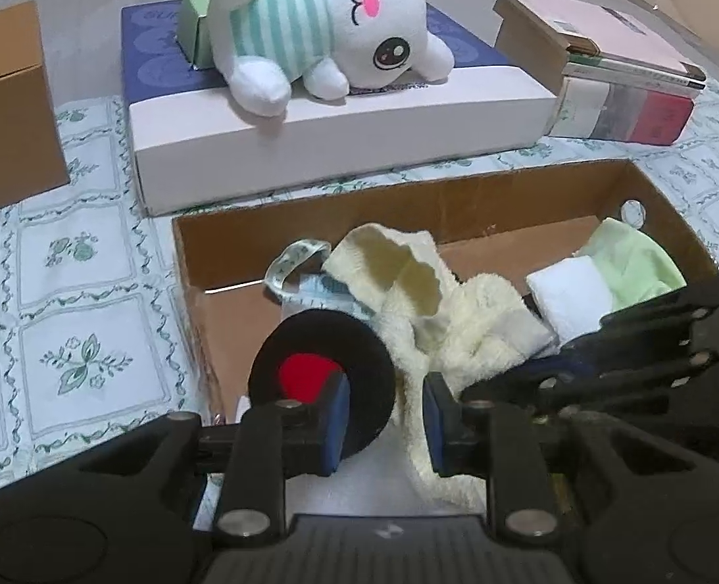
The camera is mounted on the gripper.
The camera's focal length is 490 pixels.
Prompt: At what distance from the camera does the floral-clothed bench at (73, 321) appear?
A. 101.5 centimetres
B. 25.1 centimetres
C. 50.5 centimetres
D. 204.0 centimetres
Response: B. 25.1 centimetres

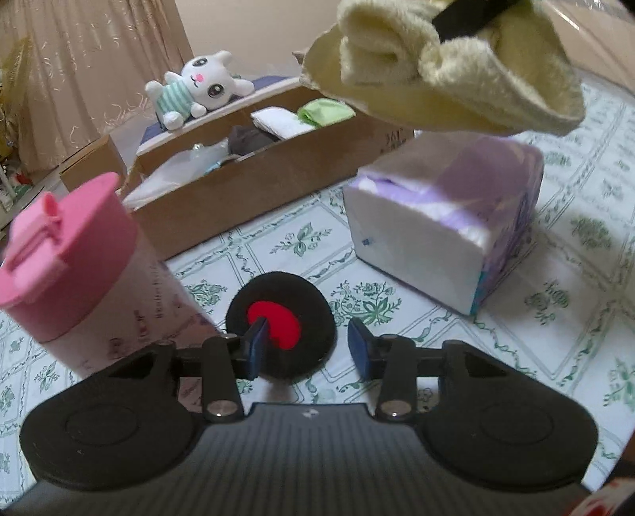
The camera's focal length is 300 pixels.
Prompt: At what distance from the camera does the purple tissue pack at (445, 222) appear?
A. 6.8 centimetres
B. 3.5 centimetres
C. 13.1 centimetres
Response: C. 13.1 centimetres

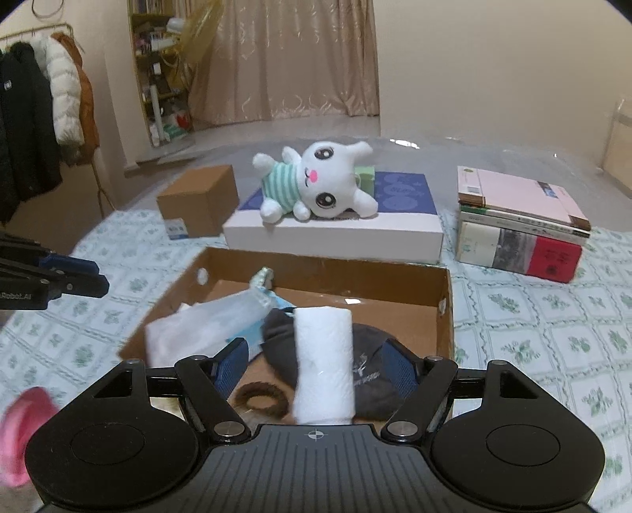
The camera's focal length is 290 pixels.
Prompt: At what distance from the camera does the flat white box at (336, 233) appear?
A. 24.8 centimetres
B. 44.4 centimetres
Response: B. 44.4 centimetres

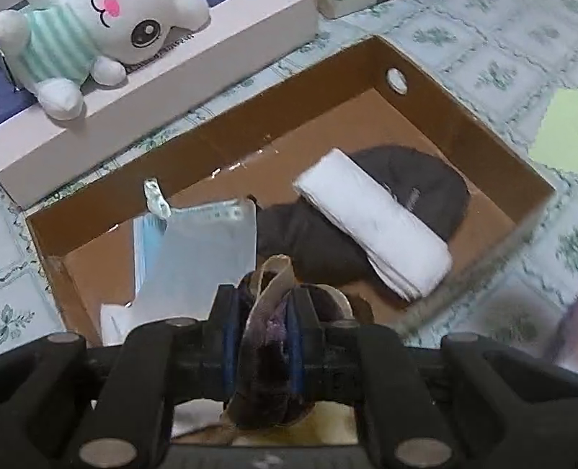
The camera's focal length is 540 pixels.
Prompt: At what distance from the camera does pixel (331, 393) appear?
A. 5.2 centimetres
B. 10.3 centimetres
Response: B. 10.3 centimetres

